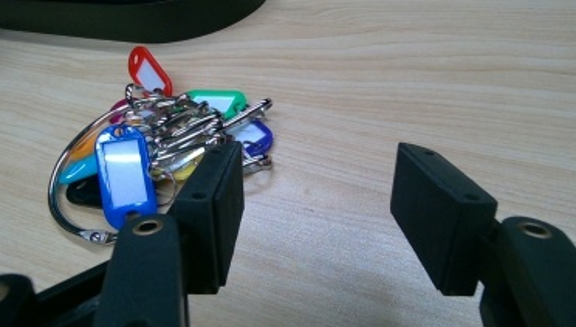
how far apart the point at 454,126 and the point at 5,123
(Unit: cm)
About 26.5 centimeters apart.
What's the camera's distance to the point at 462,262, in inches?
Depth: 2.9 inches.
